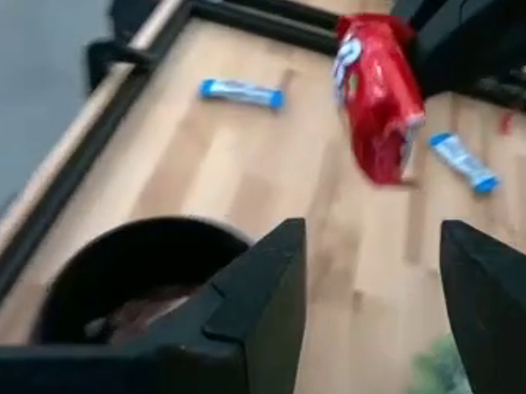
Would you mind estimating how wide the red candy bag is? Round it. Say it as you would aloud. Two centimetres.
How much distance separates the camera from the red candy bag? Round it. Say it as you would aloud. Fourteen centimetres.
